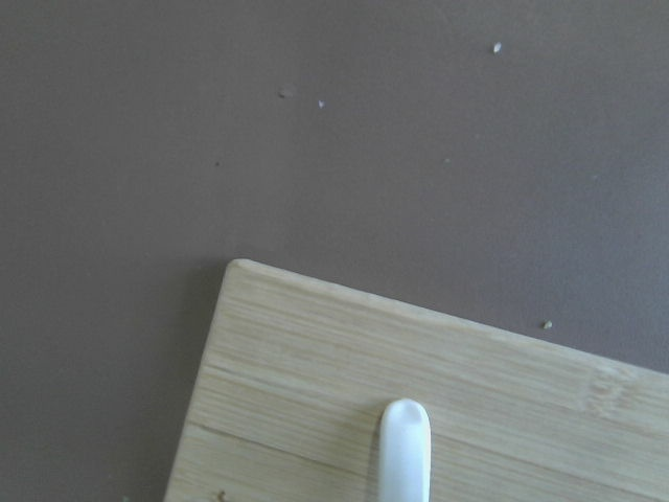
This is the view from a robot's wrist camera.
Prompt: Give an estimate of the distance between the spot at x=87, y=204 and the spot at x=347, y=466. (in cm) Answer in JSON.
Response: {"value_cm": 15.1}

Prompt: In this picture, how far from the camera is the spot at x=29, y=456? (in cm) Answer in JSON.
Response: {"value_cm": 20.8}

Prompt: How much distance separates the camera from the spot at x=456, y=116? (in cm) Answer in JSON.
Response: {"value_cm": 19.2}

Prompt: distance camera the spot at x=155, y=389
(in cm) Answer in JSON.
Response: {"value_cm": 20.3}

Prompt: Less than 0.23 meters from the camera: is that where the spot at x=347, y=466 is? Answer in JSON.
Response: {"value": true}

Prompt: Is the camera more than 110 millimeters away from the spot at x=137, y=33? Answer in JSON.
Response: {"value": true}

